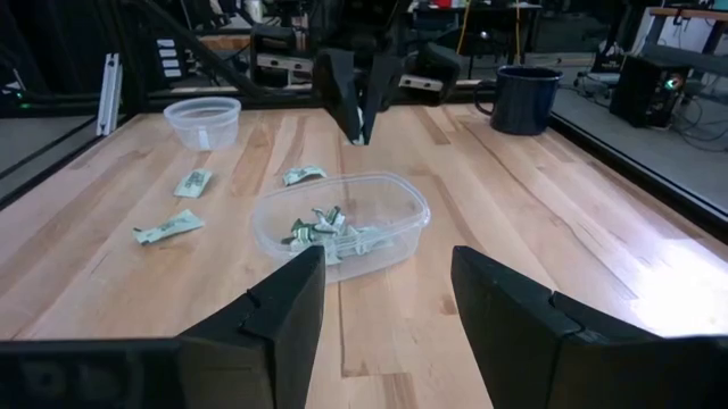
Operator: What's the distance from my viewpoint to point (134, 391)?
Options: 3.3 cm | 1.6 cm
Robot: 3.3 cm
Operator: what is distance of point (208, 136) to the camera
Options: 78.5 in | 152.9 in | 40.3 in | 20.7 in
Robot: 20.7 in
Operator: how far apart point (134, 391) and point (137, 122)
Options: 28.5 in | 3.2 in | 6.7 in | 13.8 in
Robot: 28.5 in
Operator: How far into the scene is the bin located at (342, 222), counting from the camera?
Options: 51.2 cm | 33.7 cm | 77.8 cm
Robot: 33.7 cm
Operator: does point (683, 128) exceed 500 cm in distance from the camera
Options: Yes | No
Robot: No
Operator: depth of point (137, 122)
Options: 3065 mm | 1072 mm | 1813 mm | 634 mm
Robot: 634 mm
